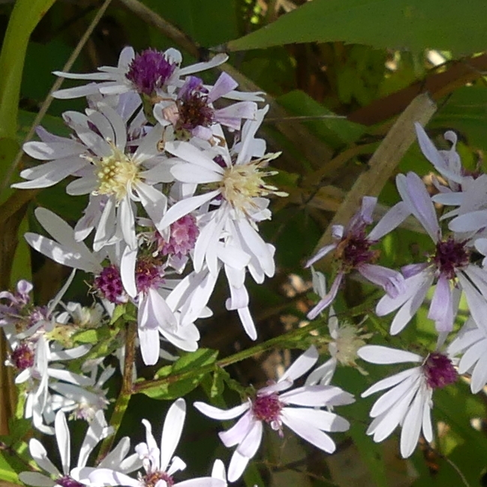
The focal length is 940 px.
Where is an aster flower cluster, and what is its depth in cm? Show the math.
Location: (160, 193)
Opposite edges: (133, 49), (187, 349)
Apparent size = √((187 − 133)² + (349 − 49)²) = 305 px
Physical size ≈ 2.8 cm
Distance = focal length × physical size / apparent size = 940 × 2.8 / 305 = 8.6 cm
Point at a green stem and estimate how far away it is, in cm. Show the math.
Location: (246, 353)
Opposite edges: (133, 391), (368, 308)
Apparent size = √((368 − 133)² + (391 − 308)²) = 249 px
Physical size ≈ 2.7 cm
Distance = focal length × physical size / apparent size = 940 × 2.7 / 249 = 10.2 cm
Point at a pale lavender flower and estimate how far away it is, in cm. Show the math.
Location: (136, 73)
Opposite edges: (52, 94), (226, 58)
Apparent size = √((226 − 52)² + (94 − 58)²) = 178 px
Physical size ≈ 1.6 cm
Distance = focal length × physical size / apparent size = 940 × 1.6 / 178 = 8.4 cm
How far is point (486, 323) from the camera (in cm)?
9.6
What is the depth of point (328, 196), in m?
0.127
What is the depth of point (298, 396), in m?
0.104
